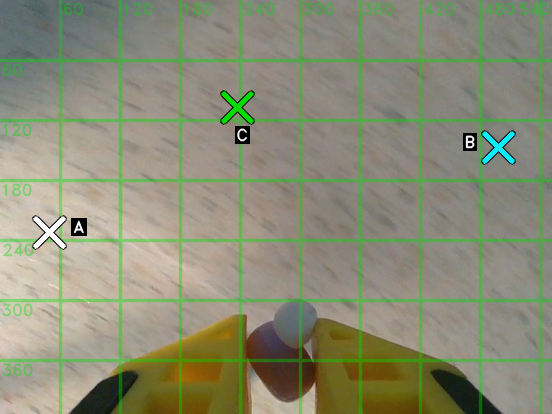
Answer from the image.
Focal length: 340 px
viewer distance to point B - 12 centimeters
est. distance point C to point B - 10 centimeters
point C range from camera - 12 centimeters
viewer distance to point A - 13 centimeters
